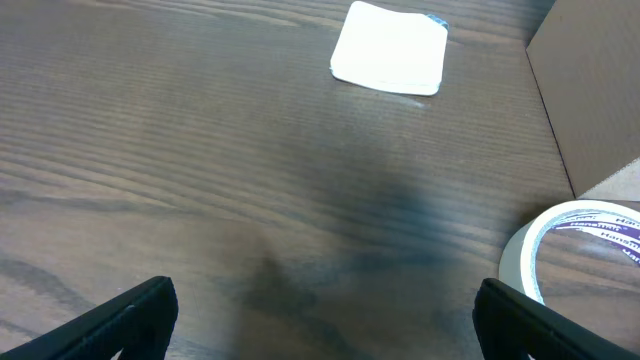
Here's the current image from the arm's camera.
Q: in the gripper frame, how should the end effector translate to align with the box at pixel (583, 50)? Answer in centimetres. Format: JSON Count right and down as positive.
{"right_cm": 15.7, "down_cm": -5.8}
For alignment with the white tape roll, what lateral step should the arm take? Answer in centimetres. Format: JSON Positive means right.
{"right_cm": 14.7}
how far is the box in front of gripper along the direction its pointing
Answer in centimetres. Format: JSON
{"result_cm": 13.7}
